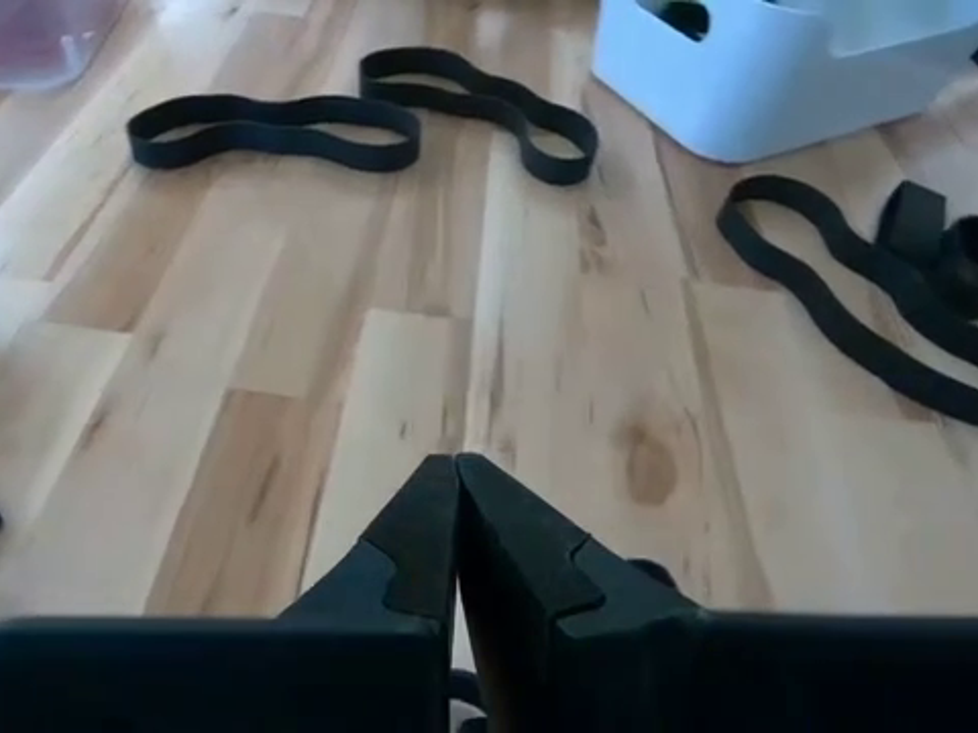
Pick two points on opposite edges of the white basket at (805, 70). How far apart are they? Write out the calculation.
True size ≈ 18.8 cm
Edges: (604, 81), (946, 81)
Size in pixels = 946 - 604 = 342 px
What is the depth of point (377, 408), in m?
0.240
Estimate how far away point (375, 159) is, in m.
0.324
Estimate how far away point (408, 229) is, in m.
0.304
